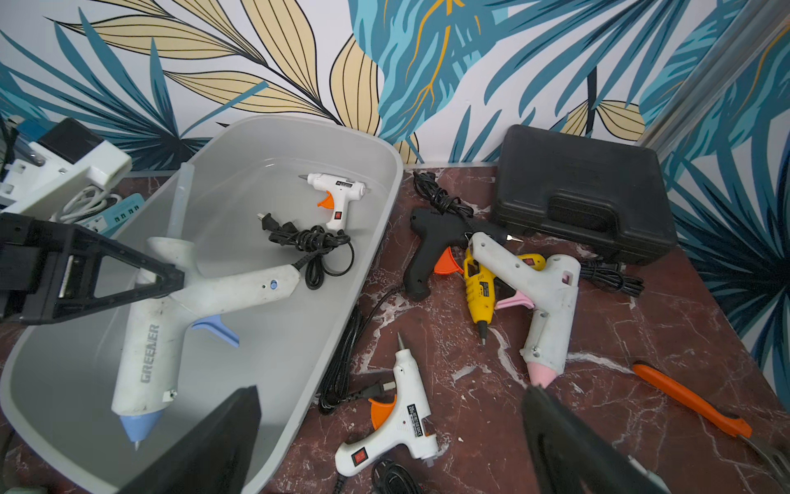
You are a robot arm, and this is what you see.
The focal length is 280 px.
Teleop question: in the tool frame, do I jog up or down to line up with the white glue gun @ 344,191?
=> Down.
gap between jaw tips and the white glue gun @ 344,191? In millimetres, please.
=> 411 millimetres.
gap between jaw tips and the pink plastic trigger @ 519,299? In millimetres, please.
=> 319 millimetres.
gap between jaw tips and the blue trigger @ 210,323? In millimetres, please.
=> 277 millimetres.
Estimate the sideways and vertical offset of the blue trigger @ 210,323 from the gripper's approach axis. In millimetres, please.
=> 191 millimetres left, 115 millimetres down.
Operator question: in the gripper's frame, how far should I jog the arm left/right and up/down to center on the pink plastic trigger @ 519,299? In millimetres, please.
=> 170 millimetres right, 135 millimetres down.
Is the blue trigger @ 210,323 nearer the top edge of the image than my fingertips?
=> Yes.
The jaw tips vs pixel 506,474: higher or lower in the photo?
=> Higher.
